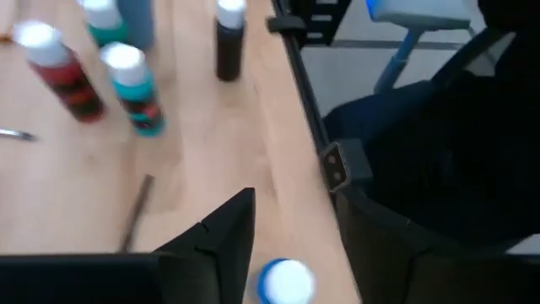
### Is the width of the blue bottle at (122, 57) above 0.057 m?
No.

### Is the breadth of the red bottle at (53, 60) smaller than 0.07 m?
Yes.

